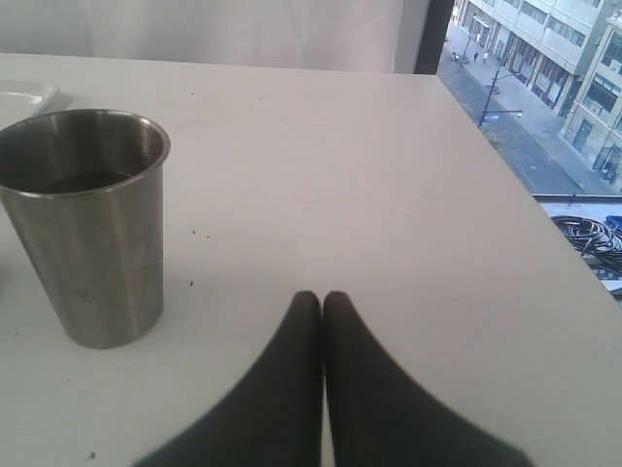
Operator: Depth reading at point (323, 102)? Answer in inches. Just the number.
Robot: 25.1
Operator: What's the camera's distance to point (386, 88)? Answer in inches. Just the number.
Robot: 27.4
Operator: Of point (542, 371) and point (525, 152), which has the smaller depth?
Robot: point (542, 371)
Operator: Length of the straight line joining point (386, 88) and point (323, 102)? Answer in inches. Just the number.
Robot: 4.5
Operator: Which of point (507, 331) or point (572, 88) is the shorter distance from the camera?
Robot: point (507, 331)
